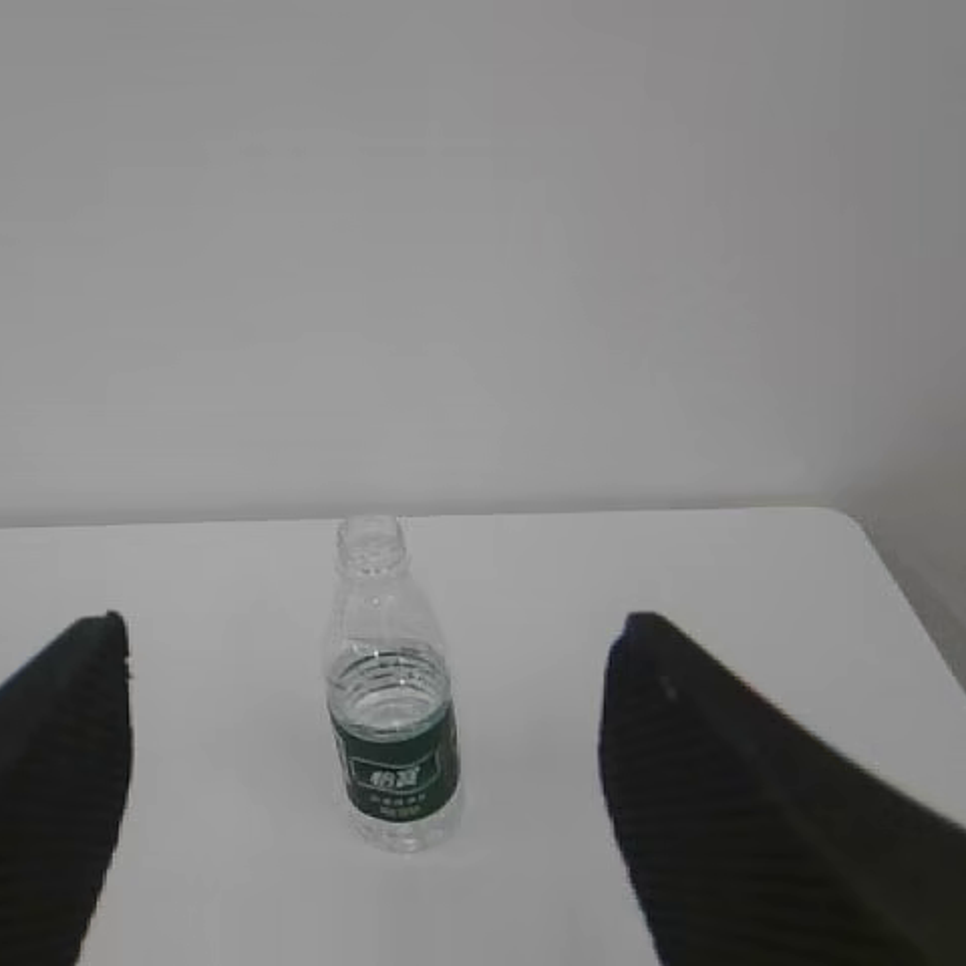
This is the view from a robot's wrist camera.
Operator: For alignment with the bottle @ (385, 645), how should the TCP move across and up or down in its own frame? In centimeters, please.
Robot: Move 1.5 centimeters right and 18.5 centimeters down.
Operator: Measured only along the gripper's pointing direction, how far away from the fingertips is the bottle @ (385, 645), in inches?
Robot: Around 10.1 inches forward.
